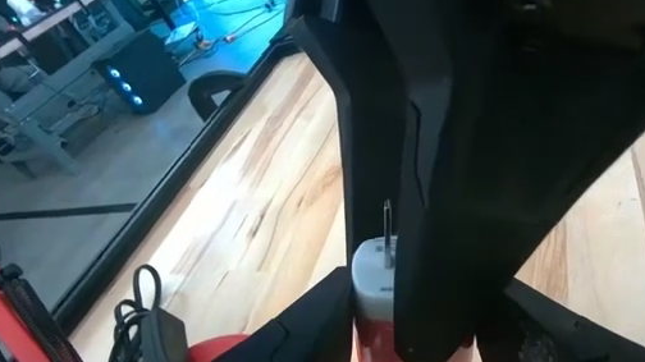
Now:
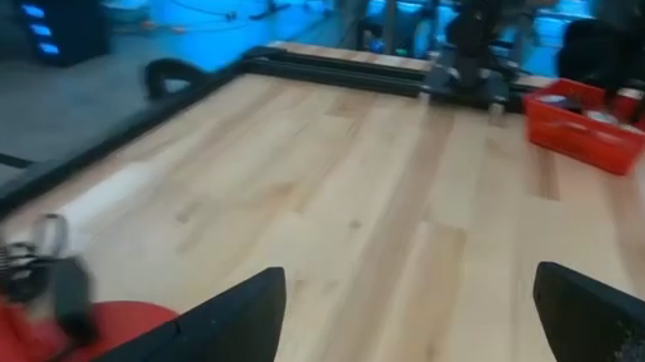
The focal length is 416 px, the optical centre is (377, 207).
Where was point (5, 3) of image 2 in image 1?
[95, 73]
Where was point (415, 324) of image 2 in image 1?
hidden
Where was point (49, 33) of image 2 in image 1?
[130, 88]
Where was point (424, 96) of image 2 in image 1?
hidden
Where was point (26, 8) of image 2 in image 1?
[111, 72]
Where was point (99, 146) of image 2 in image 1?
[169, 184]
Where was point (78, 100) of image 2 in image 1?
[174, 136]
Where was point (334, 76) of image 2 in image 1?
hidden
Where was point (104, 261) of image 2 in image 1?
[196, 298]
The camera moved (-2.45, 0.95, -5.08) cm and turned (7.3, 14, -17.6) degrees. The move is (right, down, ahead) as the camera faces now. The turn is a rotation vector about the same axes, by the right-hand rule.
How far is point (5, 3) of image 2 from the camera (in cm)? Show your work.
In image 1: (95, 73)
Lens distortion: small
Without the rotation = (95, 73) rotated by (-7.3, -14, 17.6) degrees = (-3, 0)
Shift in x = -3 - 5 = -8 px, too small to triangulate
Depth ≈ 301.5 cm
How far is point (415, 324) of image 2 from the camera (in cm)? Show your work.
In image 1: hidden, so can't triangulate
Depth ≈ 29.8 cm
